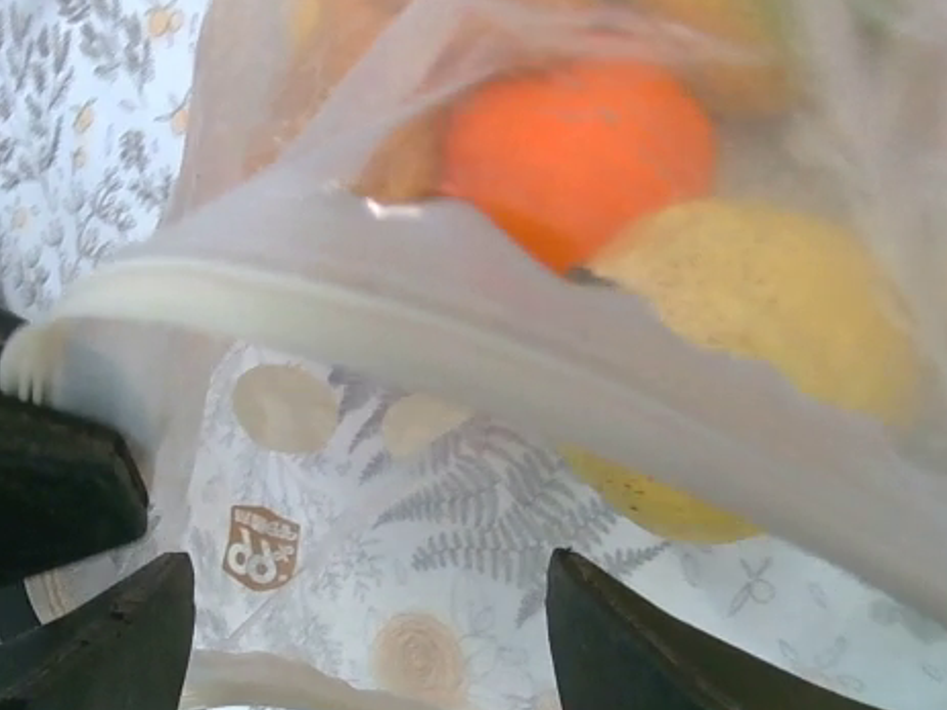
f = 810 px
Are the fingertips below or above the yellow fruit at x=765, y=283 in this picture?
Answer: below
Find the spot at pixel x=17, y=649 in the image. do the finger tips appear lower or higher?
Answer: higher
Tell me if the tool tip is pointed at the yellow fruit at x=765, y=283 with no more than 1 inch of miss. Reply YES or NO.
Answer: NO
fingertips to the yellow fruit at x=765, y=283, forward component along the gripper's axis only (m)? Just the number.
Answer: 0.036
